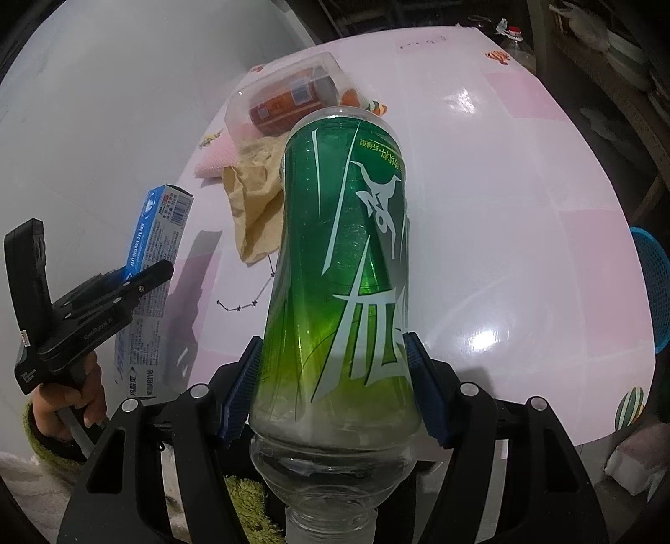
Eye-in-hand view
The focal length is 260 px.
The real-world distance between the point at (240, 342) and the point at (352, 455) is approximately 15 cm.
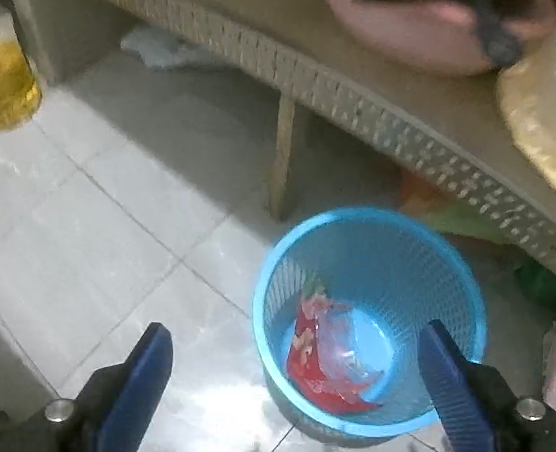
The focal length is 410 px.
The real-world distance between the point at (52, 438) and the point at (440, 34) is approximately 36 cm.
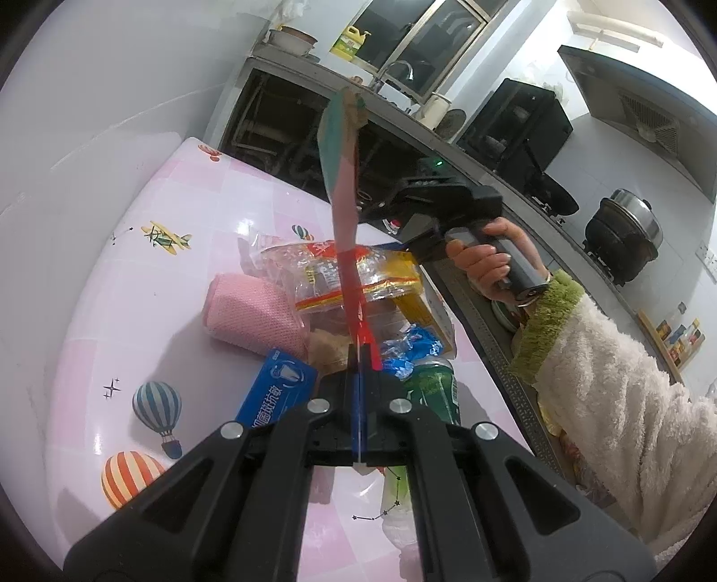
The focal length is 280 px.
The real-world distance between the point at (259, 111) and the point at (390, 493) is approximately 165 cm.
